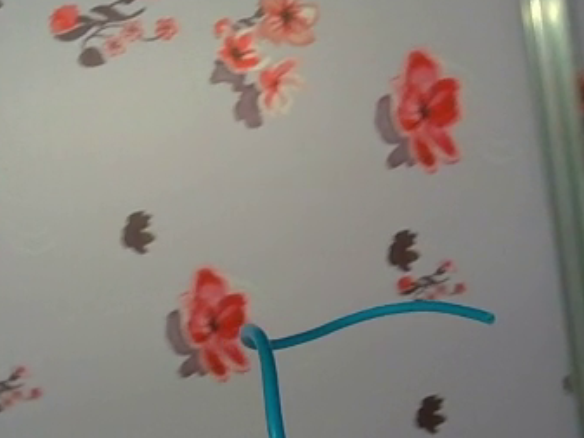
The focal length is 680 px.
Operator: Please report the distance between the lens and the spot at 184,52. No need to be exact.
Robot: Approx. 65cm.
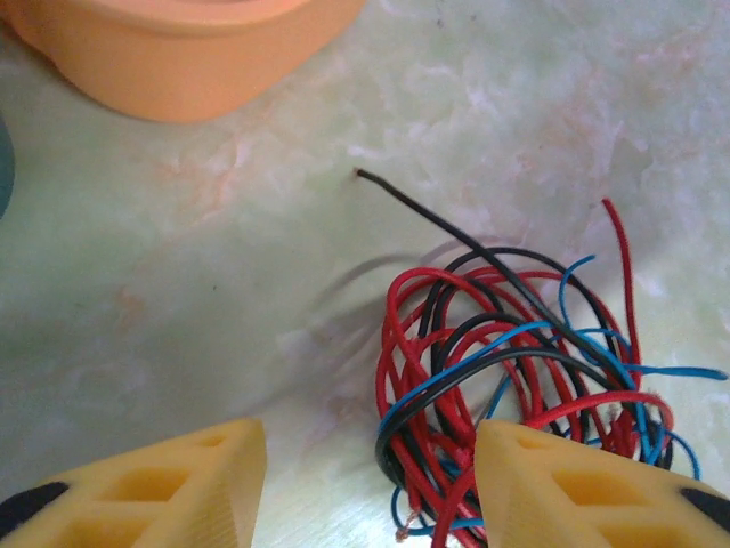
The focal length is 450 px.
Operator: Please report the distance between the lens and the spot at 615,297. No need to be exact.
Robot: Approx. 23cm.
